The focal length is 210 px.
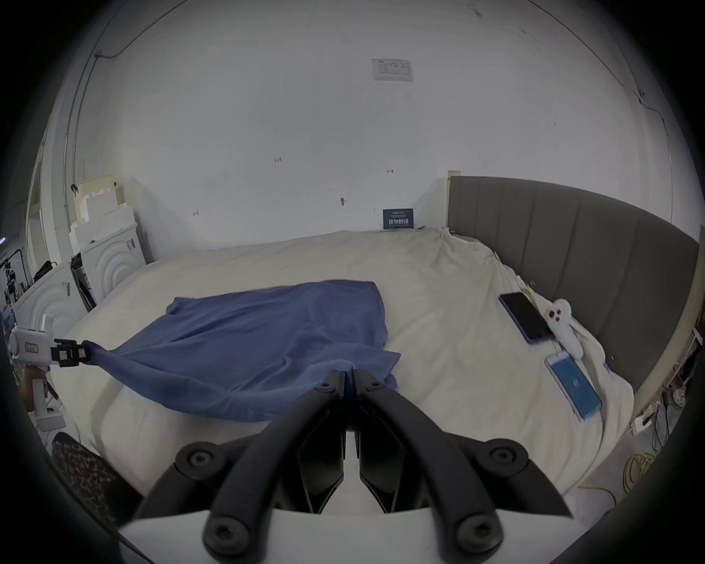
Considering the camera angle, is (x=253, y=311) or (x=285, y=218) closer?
(x=253, y=311)

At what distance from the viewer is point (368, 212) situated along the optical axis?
1.122 m

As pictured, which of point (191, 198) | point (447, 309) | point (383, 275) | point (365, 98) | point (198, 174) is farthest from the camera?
point (191, 198)

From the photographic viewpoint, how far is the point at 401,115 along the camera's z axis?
0.869 metres

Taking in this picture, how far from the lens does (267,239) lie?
46.45 inches

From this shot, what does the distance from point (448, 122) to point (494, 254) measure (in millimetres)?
852

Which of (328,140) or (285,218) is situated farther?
(285,218)

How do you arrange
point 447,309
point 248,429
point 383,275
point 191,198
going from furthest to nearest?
point 191,198 → point 383,275 → point 447,309 → point 248,429

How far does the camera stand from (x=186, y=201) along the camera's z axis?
1.038m

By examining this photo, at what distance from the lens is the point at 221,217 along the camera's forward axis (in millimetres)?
1106

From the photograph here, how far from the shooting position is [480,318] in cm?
38.7

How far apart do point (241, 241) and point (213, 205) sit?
31.3cm

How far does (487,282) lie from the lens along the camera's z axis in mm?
494

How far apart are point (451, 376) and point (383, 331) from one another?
0.487 ft

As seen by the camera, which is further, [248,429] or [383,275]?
[383,275]

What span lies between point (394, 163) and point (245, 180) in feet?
2.799

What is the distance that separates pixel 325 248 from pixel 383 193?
0.484 m

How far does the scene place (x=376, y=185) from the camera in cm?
105.7

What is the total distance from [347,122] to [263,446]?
4.049 feet

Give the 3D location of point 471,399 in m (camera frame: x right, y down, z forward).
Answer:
(0.175, 0.172, 0.243)

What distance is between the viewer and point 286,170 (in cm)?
100.7

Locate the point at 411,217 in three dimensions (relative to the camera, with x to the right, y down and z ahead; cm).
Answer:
(33.9, -37.6, 113.2)

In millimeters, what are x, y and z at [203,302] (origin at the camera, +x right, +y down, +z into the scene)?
(-416, 55, 487)
